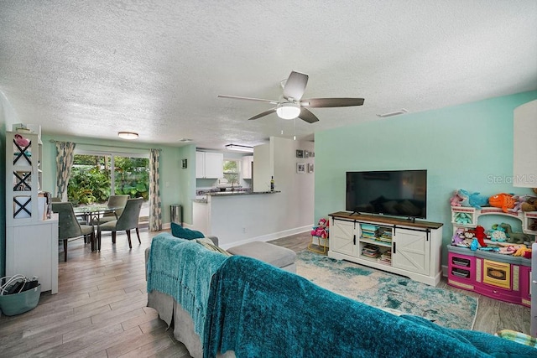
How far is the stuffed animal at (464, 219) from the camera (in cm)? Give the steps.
Edges: (455, 218), (472, 220)
Real size ≈ 22.2 cm
Apparent size = √((472 − 455)² + (220 − 218)²) = 17 px
Focal length ≈ 240 px
Distance from the camera = focal length × real size / apparent size = 240 × 22.2 / 17 = 313.4 cm
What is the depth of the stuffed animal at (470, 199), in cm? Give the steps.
Edges: (457, 194), (488, 200)
Real size ≈ 40.3 cm
Apparent size = √((488 − 457)² + (200 − 194)²) = 32 px
Distance from the camera = focal length × real size / apparent size = 240 × 40.3 / 32 = 302.2 cm
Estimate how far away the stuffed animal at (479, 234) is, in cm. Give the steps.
Edges: (479, 225), (482, 247)
Real size ≈ 27.7 cm
Apparent size = √((482 − 479)² + (247 − 225)²) = 22 px
Distance from the camera = focal length × real size / apparent size = 240 × 27.7 / 22 = 302.2 cm
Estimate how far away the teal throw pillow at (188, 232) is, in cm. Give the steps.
Edges: (170, 225), (205, 237)
Real size ≈ 36.3 cm
Apparent size = √((205 − 170)² + (237 − 225)²) = 37 px
Distance from the camera = focal length × real size / apparent size = 240 × 36.3 / 37 = 235.5 cm
